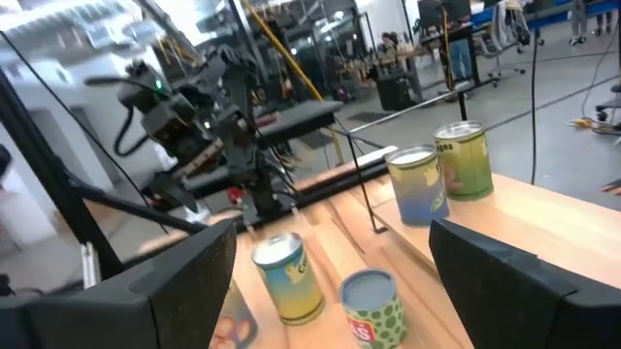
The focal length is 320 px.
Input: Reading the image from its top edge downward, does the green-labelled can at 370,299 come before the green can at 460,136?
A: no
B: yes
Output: A
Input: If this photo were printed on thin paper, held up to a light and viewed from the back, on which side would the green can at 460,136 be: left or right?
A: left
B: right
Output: A
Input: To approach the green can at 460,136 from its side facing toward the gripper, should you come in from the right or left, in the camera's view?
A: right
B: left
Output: B
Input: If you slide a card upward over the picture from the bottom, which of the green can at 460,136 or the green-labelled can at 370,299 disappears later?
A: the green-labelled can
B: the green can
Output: B
